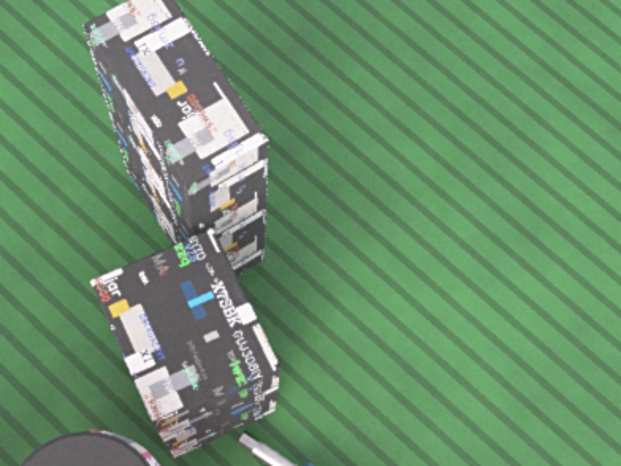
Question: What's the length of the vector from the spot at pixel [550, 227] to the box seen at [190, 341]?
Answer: 26.4 centimeters

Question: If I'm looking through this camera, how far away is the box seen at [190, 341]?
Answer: 46.5 centimeters

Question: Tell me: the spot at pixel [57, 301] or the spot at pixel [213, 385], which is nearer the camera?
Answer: the spot at pixel [213, 385]

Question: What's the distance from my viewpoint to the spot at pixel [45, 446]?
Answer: 42.1 centimeters

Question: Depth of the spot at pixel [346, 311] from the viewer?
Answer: 60.5 centimeters

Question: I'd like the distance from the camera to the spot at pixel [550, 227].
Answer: 62.9 centimeters

